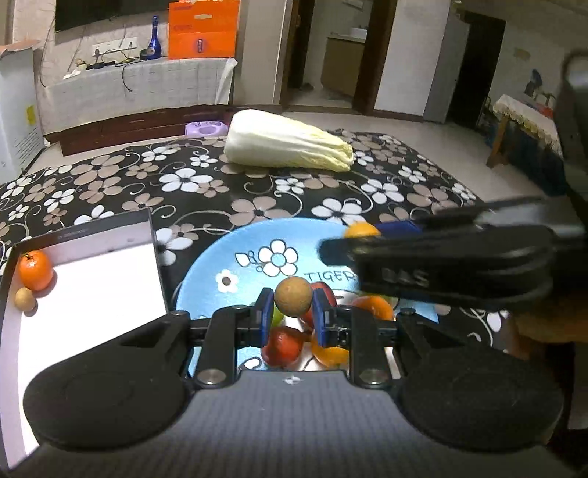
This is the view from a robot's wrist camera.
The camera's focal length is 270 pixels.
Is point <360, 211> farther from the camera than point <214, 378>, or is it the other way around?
Point <360, 211>.
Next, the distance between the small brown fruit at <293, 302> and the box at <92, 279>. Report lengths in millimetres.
211 mm.
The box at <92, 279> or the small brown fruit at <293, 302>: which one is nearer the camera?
The small brown fruit.
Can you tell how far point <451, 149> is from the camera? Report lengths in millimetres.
2284 mm.
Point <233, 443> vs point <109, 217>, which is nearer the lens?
Point <233, 443>.
